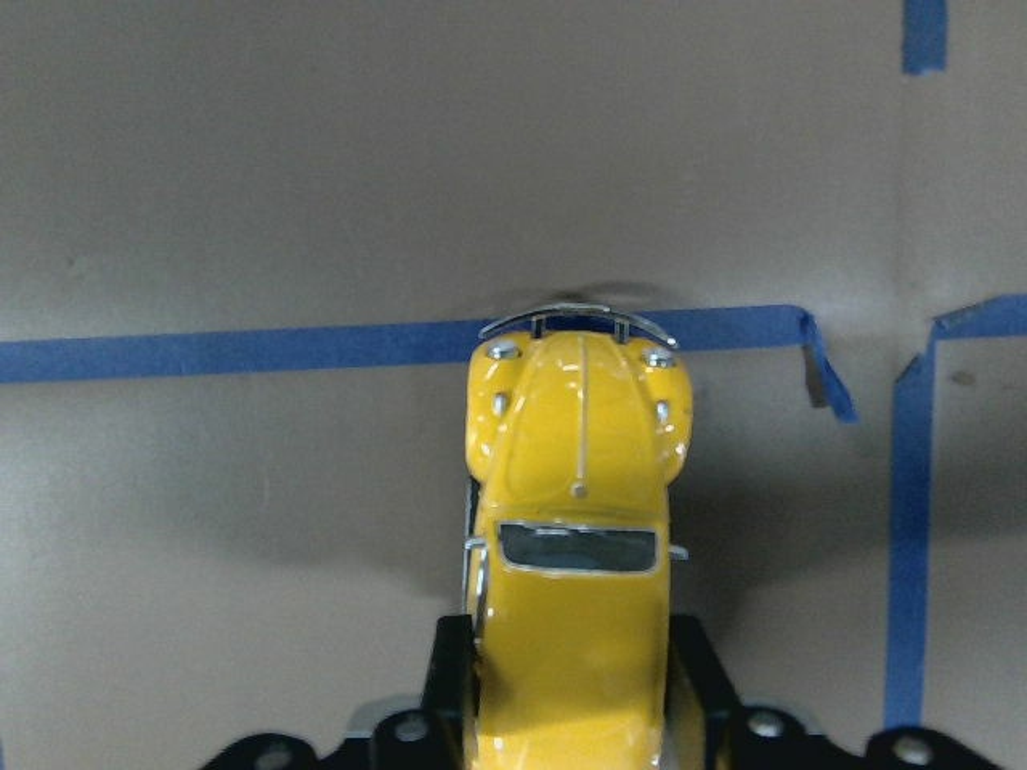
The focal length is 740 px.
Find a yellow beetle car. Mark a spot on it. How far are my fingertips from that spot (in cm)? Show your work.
Where the fingertips would meet: at (575, 654), depth: about 16.0 cm
Yellow beetle car: at (580, 397), depth: about 15.1 cm
Forward = object depth - fingertip depth = 15.1 - 16.0 = -0.9 cm
Right of the fingertips: about 0.0 cm
Down from the fingertips: about -5.6 cm
Total distance = sqrt(forward^2 + right^2 + down^2) = sqrt((-0.9)^2 + 0.0^2 + (-5.6)^2) = 5.7 cm
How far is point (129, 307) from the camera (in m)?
0.18
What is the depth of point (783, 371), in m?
0.18
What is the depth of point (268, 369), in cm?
18.2
